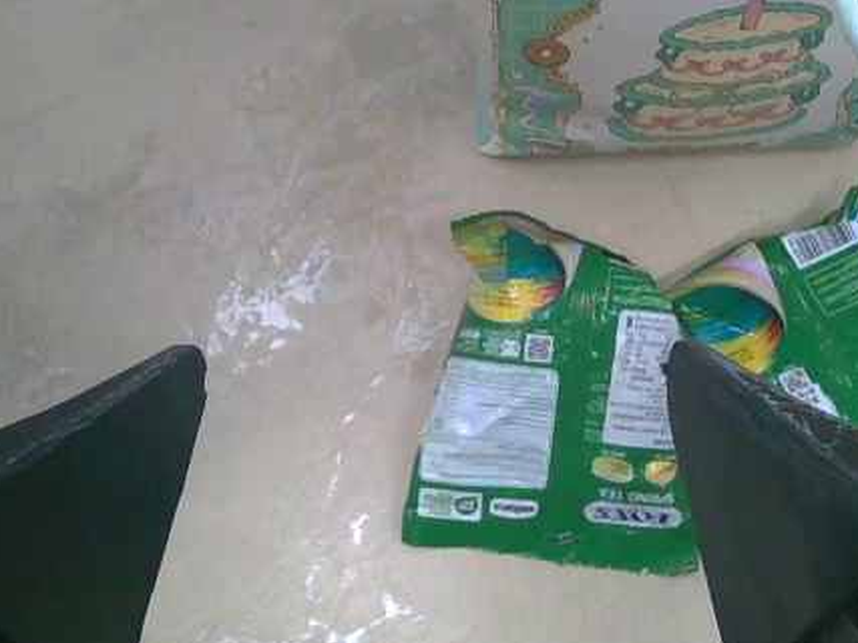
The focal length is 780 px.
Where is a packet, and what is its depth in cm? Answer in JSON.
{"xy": [549, 455], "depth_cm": 35.0}
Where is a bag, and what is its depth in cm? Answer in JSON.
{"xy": [670, 3], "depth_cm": 27.9}
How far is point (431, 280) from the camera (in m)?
0.405
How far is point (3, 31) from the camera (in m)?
0.455
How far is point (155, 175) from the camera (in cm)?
42.5
